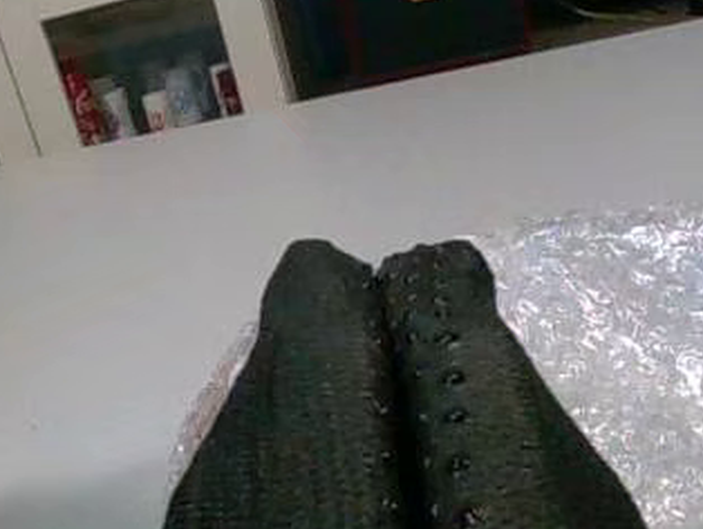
(1) what is distance of the spot at (x=345, y=321) to the camera
Solution: roughly 0.082m
(2) Please tell me the depth of the spot at (x=594, y=498) as seen from the camera.
Solution: roughly 0.066m
(3) Is the distance from the camera to the spot at (x=616, y=496) greater than the distance to the spot at (x=697, y=476)?
Solution: no
(4) Less than 0.2m between the lens and the spot at (x=686, y=281)?
Solution: yes
(5) What depth does the camera see the spot at (x=7, y=50) at?
Solution: roughly 1.171m
(6) I'd like the distance from the camera to the spot at (x=256, y=68).
Solution: roughly 1.166m
(7) How far is the spot at (x=256, y=68) located from the spot at (x=616, y=496)?
Solution: roughly 1.140m
